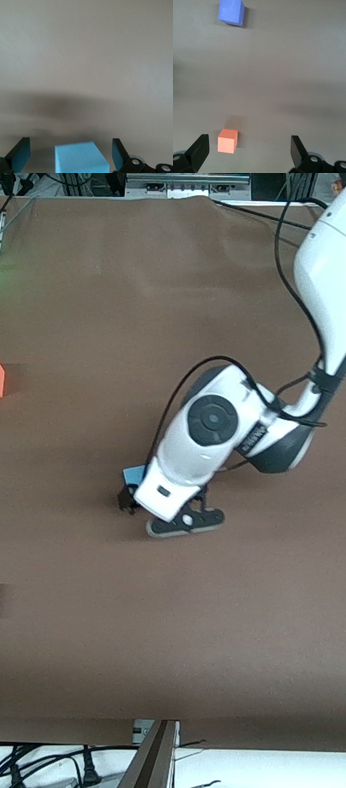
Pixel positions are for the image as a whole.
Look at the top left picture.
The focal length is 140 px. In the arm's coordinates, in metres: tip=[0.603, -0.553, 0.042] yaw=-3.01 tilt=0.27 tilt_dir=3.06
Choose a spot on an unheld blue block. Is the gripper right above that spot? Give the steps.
Unheld blue block: at (81, 157)
Spot straight below the gripper: (66, 129)
Error right in the image ≈ 0.008 m
Error up in the image ≈ -0.014 m
Image right, in the arm's axes = (cos(yaw), sin(yaw)) = (cos(-3.01), sin(-3.01)) = (-0.991, -0.131)
Image up, in the arm's axes = (-sin(yaw), cos(yaw)) = (0.131, -0.991)
Move = error right × image right + error up × image up = 0.008 × (-0.991, -0.131) + (-0.014) × (0.131, -0.991) = (-0.010, 0.013) m
Target = tip + move = (0.603, -0.553) + (-0.010, 0.013) = (0.593, -0.540) m
Length of the move = √((-0.010)² + 0.013²) = 0.016 m
Lined up (within 0.02 m)? 0.016 < 0.02, so yes
